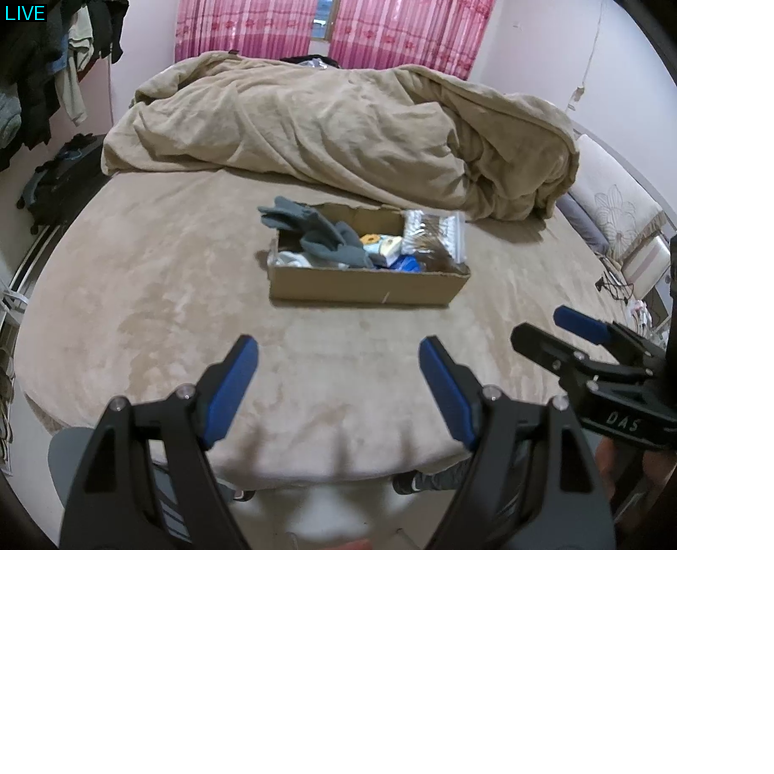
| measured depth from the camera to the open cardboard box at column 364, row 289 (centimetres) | 30.5 |
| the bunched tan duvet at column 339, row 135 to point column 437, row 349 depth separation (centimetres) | 33.4 |
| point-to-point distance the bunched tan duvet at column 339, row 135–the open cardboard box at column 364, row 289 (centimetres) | 30.7 |
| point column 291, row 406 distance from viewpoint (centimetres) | 24.0 |
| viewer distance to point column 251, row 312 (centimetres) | 29.3 |
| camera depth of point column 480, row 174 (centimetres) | 52.8 |
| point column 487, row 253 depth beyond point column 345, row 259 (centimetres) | 19.7 |
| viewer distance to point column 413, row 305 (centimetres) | 34.8 |
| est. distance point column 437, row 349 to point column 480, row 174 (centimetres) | 59.1 |
